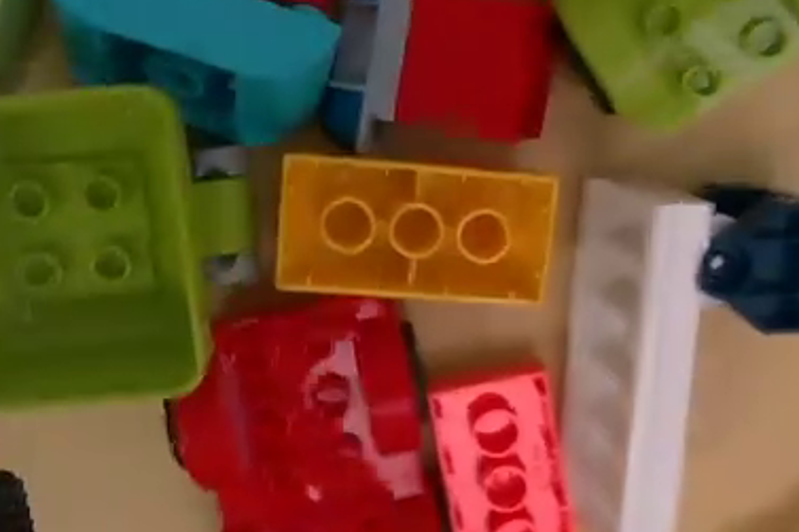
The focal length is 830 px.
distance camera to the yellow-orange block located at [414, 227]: 19.3 centimeters.
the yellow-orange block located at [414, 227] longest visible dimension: 6.4 centimeters.
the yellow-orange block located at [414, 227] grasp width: 3.2 centimeters.
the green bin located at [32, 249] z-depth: 17.9 centimeters.
